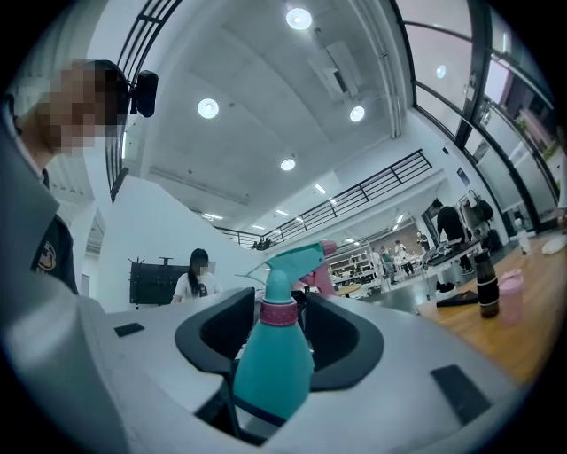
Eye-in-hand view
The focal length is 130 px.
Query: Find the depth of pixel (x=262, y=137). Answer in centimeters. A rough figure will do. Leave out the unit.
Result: 363
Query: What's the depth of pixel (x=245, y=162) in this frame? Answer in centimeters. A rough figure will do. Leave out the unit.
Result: 418
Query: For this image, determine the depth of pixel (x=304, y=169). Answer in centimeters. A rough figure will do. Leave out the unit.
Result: 483
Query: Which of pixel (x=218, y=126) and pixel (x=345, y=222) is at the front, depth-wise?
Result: pixel (x=218, y=126)
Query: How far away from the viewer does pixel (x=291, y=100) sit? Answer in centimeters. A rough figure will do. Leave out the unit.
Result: 286
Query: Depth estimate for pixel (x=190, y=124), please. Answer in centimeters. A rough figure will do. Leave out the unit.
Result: 273
